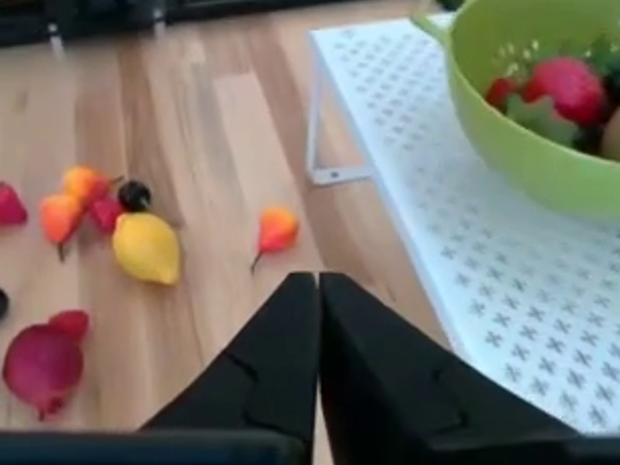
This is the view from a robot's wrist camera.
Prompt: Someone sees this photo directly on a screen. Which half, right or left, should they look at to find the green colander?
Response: Right

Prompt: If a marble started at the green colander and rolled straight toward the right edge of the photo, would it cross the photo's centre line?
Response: No

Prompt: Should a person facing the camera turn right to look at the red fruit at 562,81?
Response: No

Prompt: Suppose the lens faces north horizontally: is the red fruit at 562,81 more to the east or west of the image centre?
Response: East

